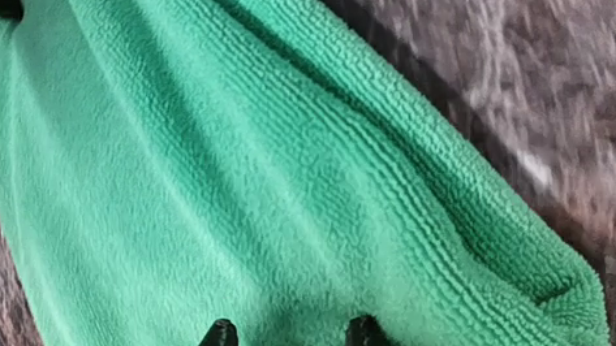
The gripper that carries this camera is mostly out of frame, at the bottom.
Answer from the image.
- Which way and how far, horizontally and vertically, to line the fingers up with the green towel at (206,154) (millimetres)? Reply in plain English.
- That's 23 mm to the left and 28 mm up.
- how far ahead of the gripper tips is the green towel along its axis
Measure in millimetres. Reply in plain English.
- About 36 mm along the axis.
